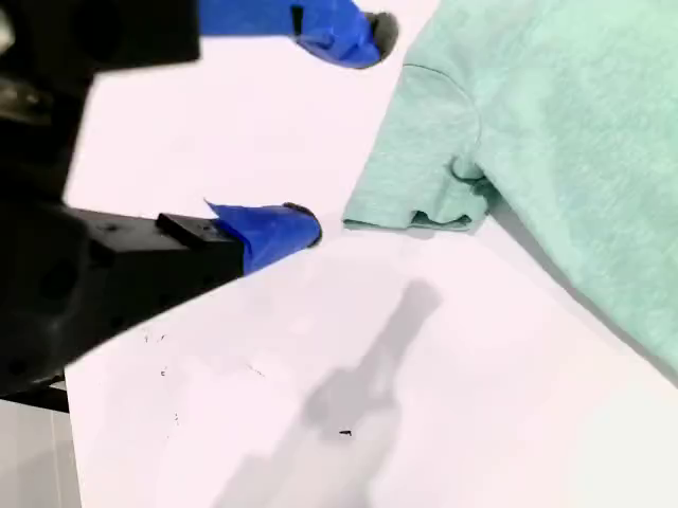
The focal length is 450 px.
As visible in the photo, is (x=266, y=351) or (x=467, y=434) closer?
(x=467, y=434)

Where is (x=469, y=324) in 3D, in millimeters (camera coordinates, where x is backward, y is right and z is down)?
(-156, 37, 30)

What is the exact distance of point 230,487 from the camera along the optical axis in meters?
0.183

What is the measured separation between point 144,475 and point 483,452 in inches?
6.50

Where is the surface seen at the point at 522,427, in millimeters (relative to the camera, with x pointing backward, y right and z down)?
(-132, 46, 57)

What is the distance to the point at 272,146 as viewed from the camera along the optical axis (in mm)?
259

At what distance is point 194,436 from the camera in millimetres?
208

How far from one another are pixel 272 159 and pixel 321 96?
1.80 inches

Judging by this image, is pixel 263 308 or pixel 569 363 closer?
pixel 569 363

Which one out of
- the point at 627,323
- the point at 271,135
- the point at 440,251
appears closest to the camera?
the point at 627,323

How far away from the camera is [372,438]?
158 mm

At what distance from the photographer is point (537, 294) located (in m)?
0.147

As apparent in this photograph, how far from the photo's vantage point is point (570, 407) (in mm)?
128

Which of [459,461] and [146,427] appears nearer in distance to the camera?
[459,461]

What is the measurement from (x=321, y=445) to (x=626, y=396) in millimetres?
103

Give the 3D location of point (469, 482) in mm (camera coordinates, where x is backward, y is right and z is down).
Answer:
(-134, 31, 75)

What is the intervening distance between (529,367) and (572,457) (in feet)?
0.088

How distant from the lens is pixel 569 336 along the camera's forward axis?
0.136m

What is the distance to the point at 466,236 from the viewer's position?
0.172 meters

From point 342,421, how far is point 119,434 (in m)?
0.143

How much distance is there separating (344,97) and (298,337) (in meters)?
0.135

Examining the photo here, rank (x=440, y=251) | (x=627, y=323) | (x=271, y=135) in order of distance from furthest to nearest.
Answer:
(x=271, y=135)
(x=440, y=251)
(x=627, y=323)

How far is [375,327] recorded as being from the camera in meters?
0.178
